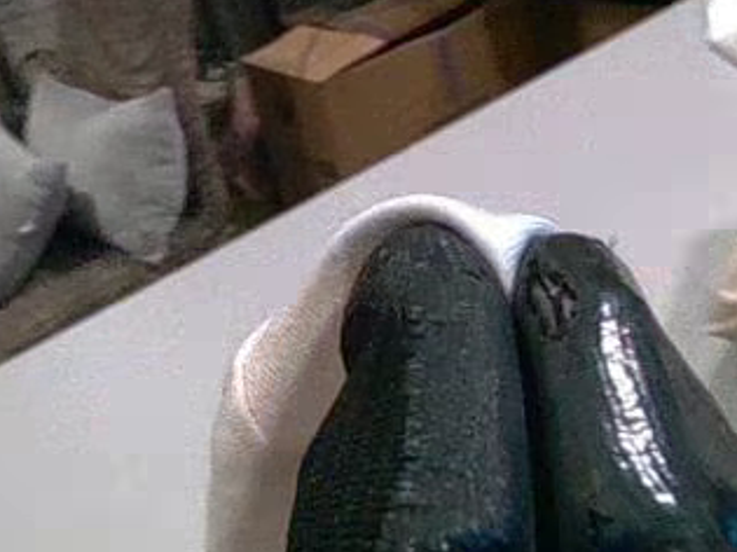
Q1. is the spot at pixel (249, 440) more distant from the lens than the spot at pixel (588, 326)
Answer yes or no.
A1. yes

Q2. In three-dimensional space, how far apart are the spot at pixel (195, 225) and the spot at pixel (714, 33)? A rough figure will do. Don't use digits.
A2. thirty-two inches

Q3. Give the depth of the spot at pixel (195, 225) relative to the camera. A rough figure will do. Don't use digits.
A3. fifty-five inches

Q4. For the spot at pixel (274, 366) and the spot at pixel (714, 33), which is farther from the camera?
A4. the spot at pixel (714, 33)

